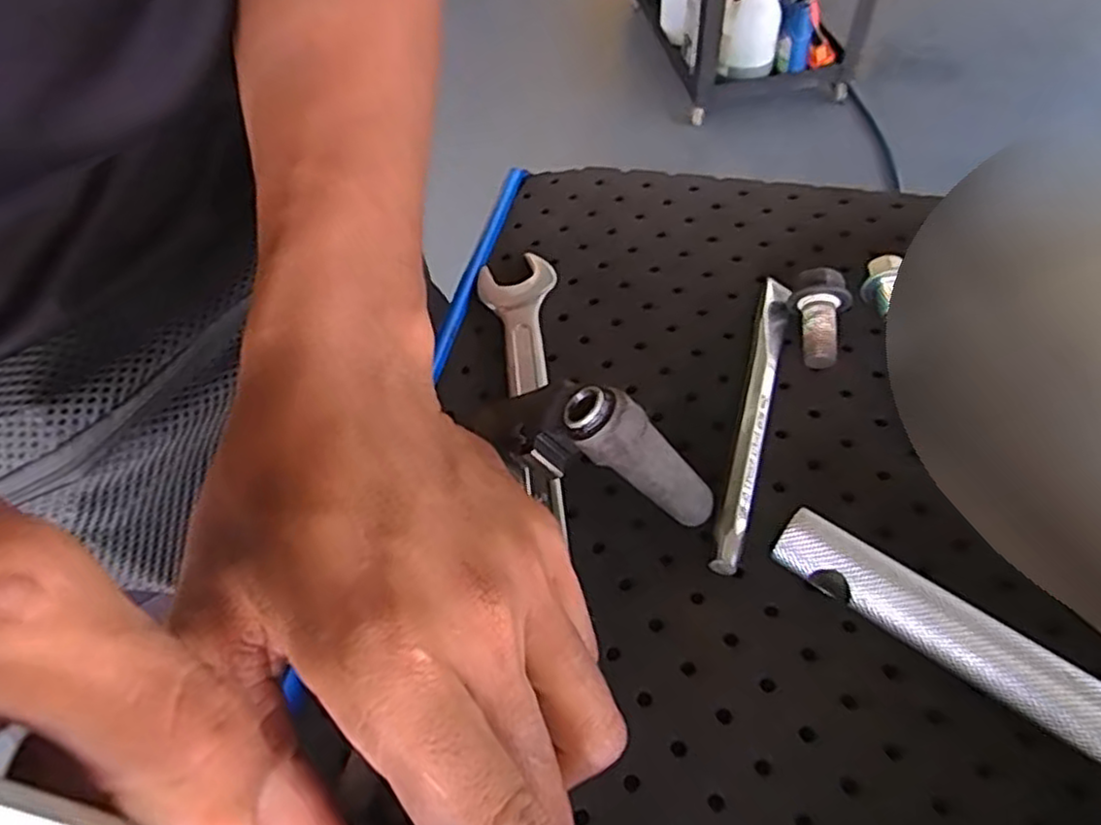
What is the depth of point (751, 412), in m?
0.255
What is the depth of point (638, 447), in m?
0.212
